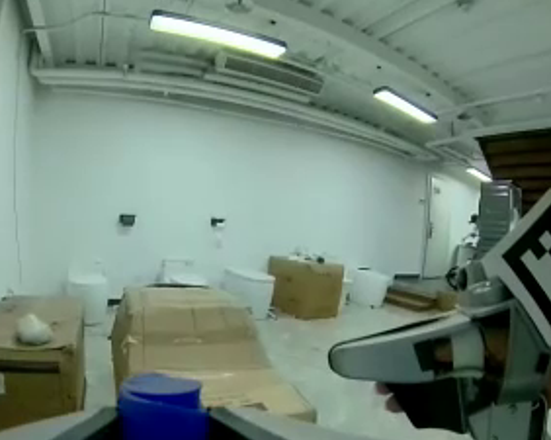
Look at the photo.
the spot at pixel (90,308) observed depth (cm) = 210.3
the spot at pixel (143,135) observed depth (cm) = 291.7
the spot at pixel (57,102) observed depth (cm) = 239.9
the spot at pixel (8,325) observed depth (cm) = 74.5
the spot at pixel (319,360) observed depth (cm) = 221.2
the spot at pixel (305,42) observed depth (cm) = 276.2
